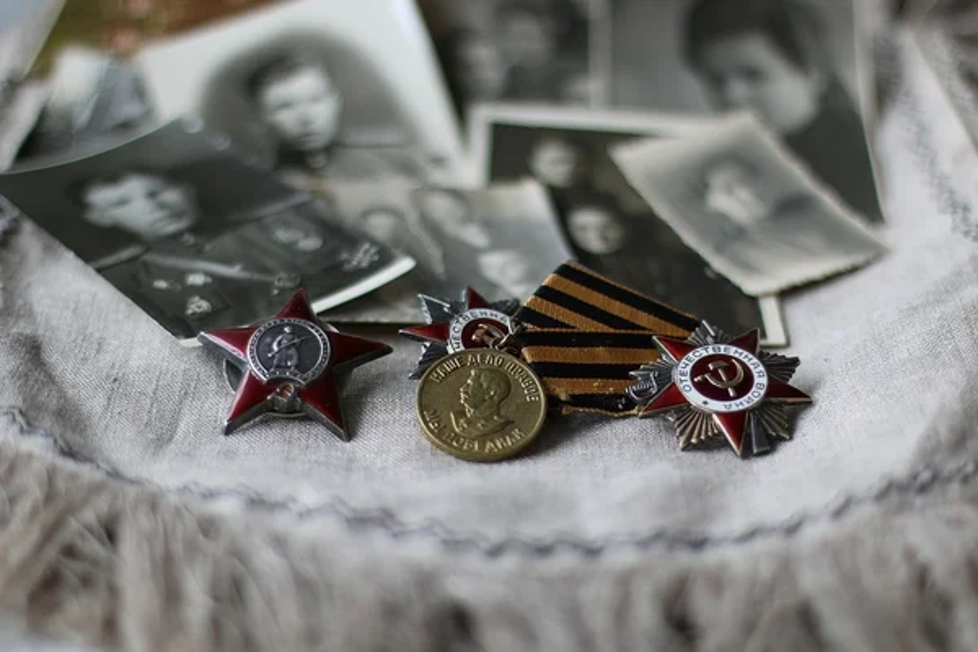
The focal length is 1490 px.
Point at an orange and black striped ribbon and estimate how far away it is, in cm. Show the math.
Pixel: (592, 338)
Opposite edges: (515, 343), (698, 325)
Size in pixels = √((698 - 515)² + (343 - 325)²) = 184 px
Physical size ≈ 4.7 cm
Depth = focal length · physical size / size in pixels = 1490 · 4.7 / 184 = 38.1 cm
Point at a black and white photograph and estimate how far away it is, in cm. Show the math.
Pixel: (615, 207)
Opposite edges: (484, 106), (781, 344)
Size in pixels = √((781 - 484)² + (344 - 106)²) = 381 px
Physical size ≈ 11.5 cm
Depth = focal length · physical size / size in pixels = 1490 · 11.5 / 381 = 45.0 cm
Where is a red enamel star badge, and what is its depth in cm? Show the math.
Pixel: (290, 365)
Opposite edges: (201, 343), (392, 349)
Size in pixels = √((392 - 201)² + (349 - 343)²) = 191 px
Physical size ≈ 4.7 cm
Depth = focal length · physical size / size in pixels = 1490 · 4.7 / 191 = 36.7 cm
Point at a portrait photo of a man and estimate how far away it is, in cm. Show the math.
Pixel: (748, 206)
Opposite edges: (615, 147), (863, 264)
Size in pixels = √((863 - 615)² + (264 - 147)²) = 274 px
Physical size ≈ 8.1 cm
Depth = focal length · physical size / size in pixels = 1490 · 8.1 / 274 = 44.0 cm
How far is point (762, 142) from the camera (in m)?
0.46
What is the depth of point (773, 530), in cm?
33.1
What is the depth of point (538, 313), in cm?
38.5
